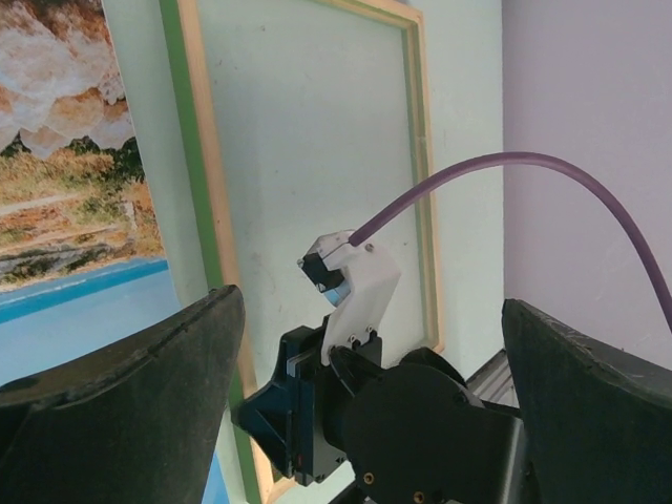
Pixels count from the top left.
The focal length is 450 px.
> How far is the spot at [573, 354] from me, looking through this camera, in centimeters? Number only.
9.2
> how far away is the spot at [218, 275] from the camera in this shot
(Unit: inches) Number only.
13.4
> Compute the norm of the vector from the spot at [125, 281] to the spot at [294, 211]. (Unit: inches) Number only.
6.4
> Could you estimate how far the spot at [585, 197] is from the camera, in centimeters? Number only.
79.0
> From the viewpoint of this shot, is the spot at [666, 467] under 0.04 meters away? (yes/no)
no
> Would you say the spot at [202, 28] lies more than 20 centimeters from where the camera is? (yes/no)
yes
